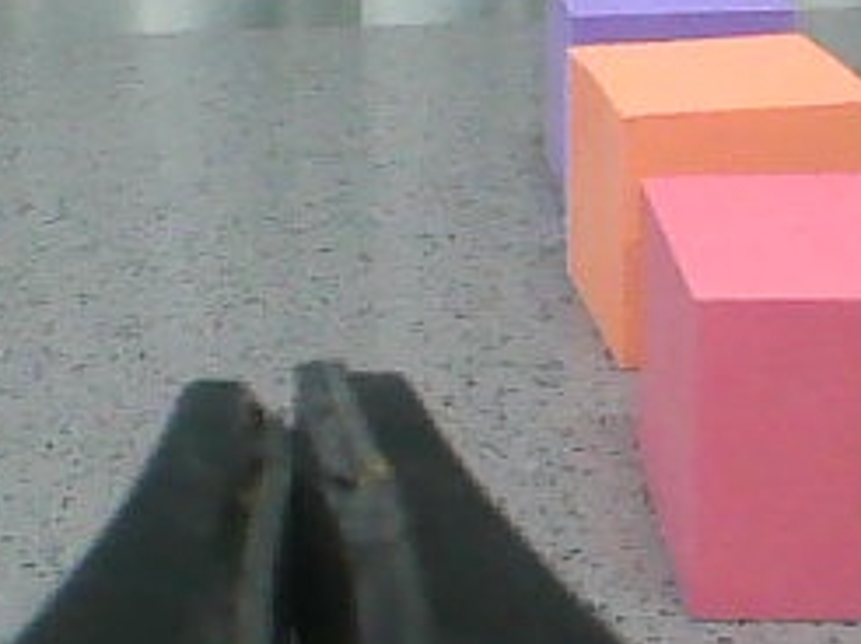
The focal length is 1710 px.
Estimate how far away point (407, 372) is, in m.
0.40
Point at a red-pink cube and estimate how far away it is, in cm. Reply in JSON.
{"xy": [855, 362], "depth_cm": 28.3}
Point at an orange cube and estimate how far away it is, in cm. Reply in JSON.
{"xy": [684, 106], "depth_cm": 38.2}
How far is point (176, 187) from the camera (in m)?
0.53
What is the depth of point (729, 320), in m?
0.28
